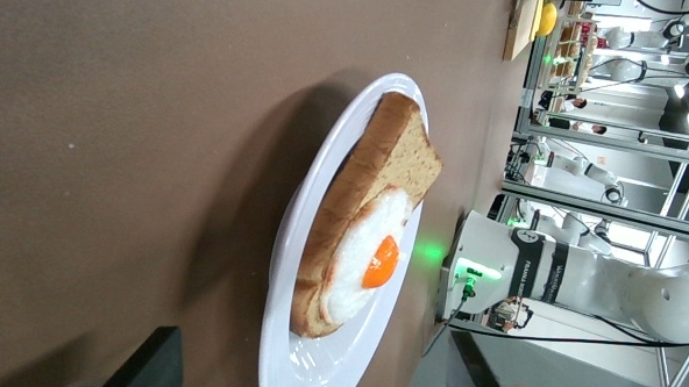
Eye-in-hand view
[request] aligned with the egg-topped slice at pixel (366, 258) within 1 centimetre? (Y/N)
[reply] N
[request] How would you describe where the plate at pixel (309, 377) is, relative to the fingers, on all three gripper axes? Roughly is fine. Tell me briefly.
[reply] 1 centimetre left, 6 centimetres down and 9 centimetres forward, gripper frame.
[request] how far is the egg-topped slice at pixel (366, 258) in front of gripper along the direction its pointing
Roughly is fine. Tell me briefly.
[reply] Still 9 centimetres.
